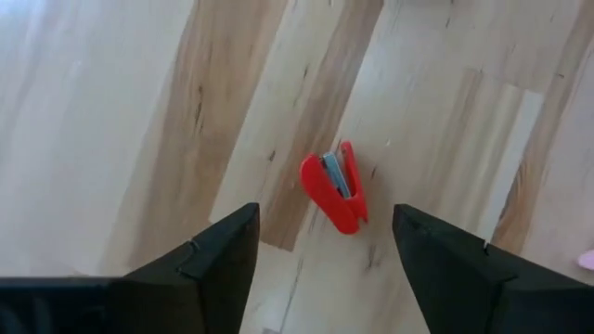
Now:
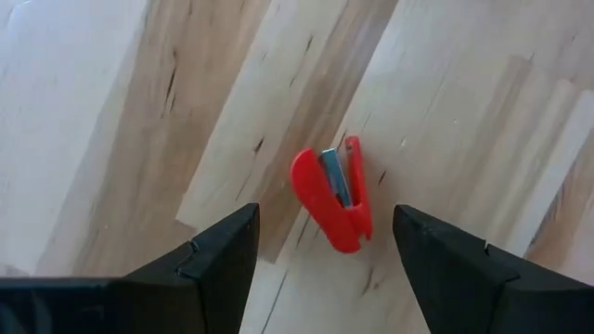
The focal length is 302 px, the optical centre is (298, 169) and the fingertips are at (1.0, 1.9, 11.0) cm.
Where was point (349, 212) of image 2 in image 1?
[348, 201]
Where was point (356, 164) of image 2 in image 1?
[351, 163]
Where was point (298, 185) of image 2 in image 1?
[306, 183]
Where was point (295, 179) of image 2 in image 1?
[303, 179]
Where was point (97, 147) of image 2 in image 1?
[142, 167]
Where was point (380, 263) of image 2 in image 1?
[378, 242]
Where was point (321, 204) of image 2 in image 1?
[325, 197]
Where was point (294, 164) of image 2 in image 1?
[302, 167]
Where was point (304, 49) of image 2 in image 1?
[302, 76]
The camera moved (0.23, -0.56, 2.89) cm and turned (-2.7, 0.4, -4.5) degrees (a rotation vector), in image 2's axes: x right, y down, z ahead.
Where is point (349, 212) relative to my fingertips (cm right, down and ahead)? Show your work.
Same point in image 1: (348, 201)
Lens distortion: small
Corrected for the turn = (348, 201) rotated by (2.7, -0.4, 4.5) degrees = (344, 190)
Shift in y = 190 - 212 = -22 px
Pixels from centre = 190 - 169 = 21 px
Depth = (focal length · move down - pixels from centre · move ahead) / shift = (302 · (-0.56) - 21 · 2.89) / (-22) = (-169.12 - 60.69) / (-22) = -229.81 / (-22) = 10.4 cm
Right of the camera = (x - centre x) · depth / focal length = (349 - 298) · 10.4 / 302 = 1.8 cm
Down from the camera = (y - centre y) · depth / focal length = (212 - 169) · 10.4 / 302 = 1.5 cm
From the fingertips = (right, down, depth) - fingertips = (1.8, 1.5, 10.4) - (1.0, 1.9, 11.0) = (0.8, -0.4, -0.6) cm
Between the fingers? yes
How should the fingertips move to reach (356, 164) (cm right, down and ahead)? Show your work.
Same point in image 1: (351, 163)
Lens distortion: small
Corrected for the turn = (351, 163) rotated by (2.7, -0.4, 4.5) degrees = (350, 153)
Shift in y = 153 - 164 = -11 px
Pixels from centre = 153 - 169 = -16 px
Depth = (focal length · move down - pixels from centre · move ahead) / shift = (302 · (-0.56) - (-16) · 2.89) / (-11) = (-169.12 - (-46.24)) / (-11) = -122.88 / (-11) = 11.2 cm
Right of the camera = (x - centre x) · depth / focal length = (356 - 298) · 11.2 / 302 = 2.2 cm
Down from the camera = (y - centre y) · depth / focal length = (164 - 169) · 11.2 / 302 = -0.2 cm
From the fingertips = (right, down, depth) - fingertips = (2.2, -0.2, 11.2) - (1.0, 1.9, 11.0) = (1.2, -2.1, 0.2) cm
Between the fingers? no
